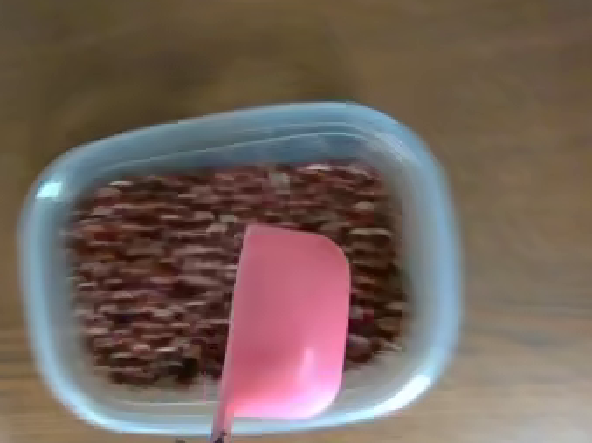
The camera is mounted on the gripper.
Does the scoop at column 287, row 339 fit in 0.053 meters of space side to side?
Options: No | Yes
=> Yes
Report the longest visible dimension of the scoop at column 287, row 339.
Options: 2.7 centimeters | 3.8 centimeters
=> 3.8 centimeters
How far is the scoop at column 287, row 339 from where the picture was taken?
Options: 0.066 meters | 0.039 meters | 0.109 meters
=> 0.109 meters
